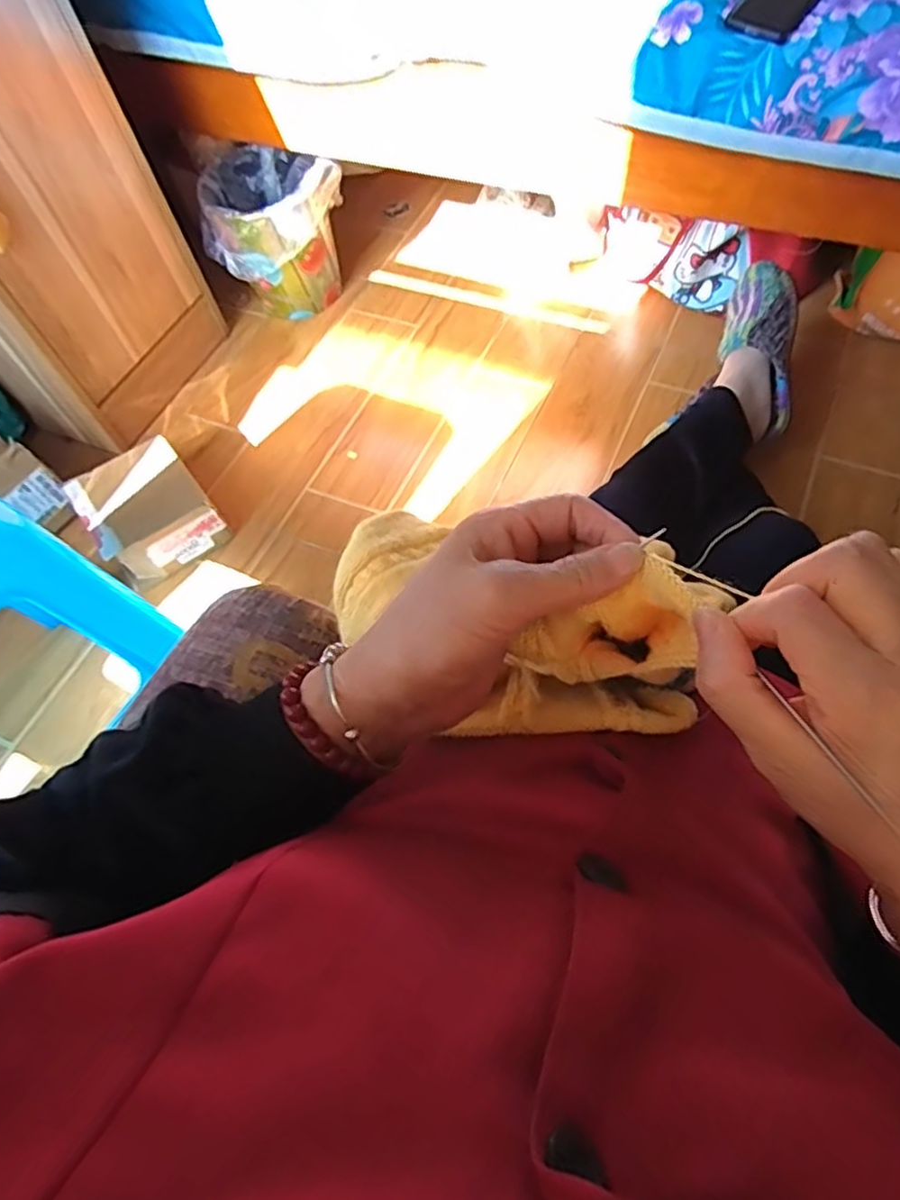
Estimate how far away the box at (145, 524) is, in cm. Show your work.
Edge pixels: (113, 459), (180, 570)
Physical size ≈ 20.5 cm
Size in the image = √((180 - 113)² + (570 - 459)²) = 130 px
Focal length ≈ 680 px
Depth = focal length · physical size / size in the image = 680 · 20.5 / 130 = 107.2 cm
